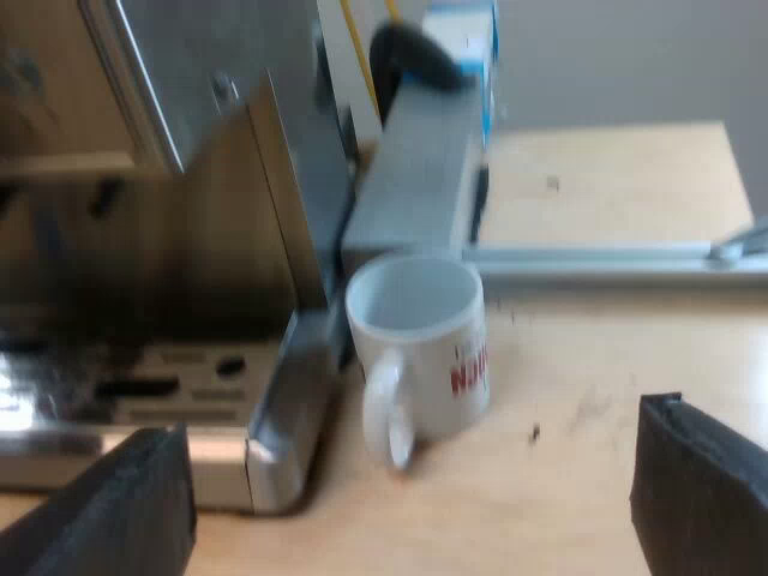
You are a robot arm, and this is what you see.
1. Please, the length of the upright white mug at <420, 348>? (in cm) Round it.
About 12 cm
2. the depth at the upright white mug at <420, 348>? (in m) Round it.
About 0.40 m
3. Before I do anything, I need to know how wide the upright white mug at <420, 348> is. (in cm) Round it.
About 7 cm
